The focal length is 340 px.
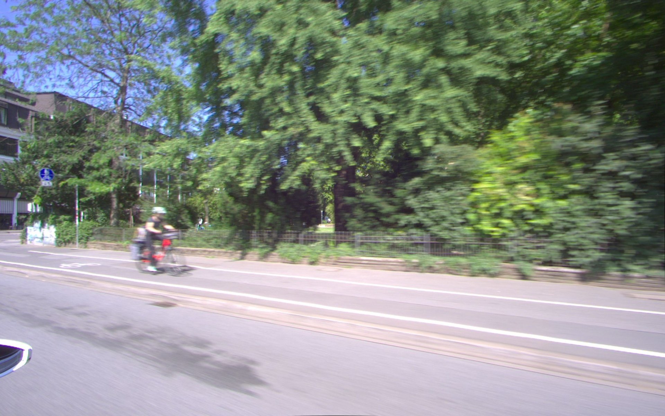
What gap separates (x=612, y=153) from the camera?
7.78m

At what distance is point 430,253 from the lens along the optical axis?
31.2 feet

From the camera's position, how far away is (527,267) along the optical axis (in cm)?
768

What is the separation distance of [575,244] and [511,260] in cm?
132

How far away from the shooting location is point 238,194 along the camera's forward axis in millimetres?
13037

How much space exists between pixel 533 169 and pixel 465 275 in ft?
9.30

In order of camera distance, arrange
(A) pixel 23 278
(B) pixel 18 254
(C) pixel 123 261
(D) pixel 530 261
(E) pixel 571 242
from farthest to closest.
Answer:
(B) pixel 18 254 > (C) pixel 123 261 > (A) pixel 23 278 > (D) pixel 530 261 > (E) pixel 571 242

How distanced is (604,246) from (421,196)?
4.10m

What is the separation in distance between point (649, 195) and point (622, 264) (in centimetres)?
152

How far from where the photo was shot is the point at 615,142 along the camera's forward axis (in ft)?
24.4

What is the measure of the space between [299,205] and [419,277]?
4.99m

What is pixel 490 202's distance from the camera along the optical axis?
8377mm

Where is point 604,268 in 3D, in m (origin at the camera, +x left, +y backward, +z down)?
(-5.69, -7.11, 1.09)

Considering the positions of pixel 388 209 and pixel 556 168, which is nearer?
pixel 556 168

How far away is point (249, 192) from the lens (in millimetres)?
12405

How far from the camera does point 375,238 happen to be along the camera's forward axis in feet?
32.3

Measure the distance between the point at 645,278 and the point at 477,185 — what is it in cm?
370

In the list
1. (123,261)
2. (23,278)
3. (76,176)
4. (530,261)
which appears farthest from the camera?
(76,176)

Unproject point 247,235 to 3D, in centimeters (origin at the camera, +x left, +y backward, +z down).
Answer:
(305, -1219, 72)

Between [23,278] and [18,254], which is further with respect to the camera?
[18,254]

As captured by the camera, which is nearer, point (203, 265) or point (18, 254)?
point (203, 265)

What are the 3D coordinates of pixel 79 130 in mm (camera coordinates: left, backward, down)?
(14913, -20048, -4742)

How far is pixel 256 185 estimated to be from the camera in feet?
40.1
